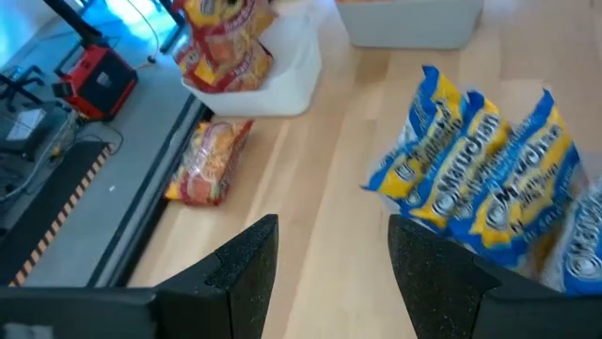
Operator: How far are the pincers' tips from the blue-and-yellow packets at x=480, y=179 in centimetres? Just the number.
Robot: 17.0
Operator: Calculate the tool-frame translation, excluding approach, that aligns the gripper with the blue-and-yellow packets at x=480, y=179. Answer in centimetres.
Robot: right 12.2, down 2.7
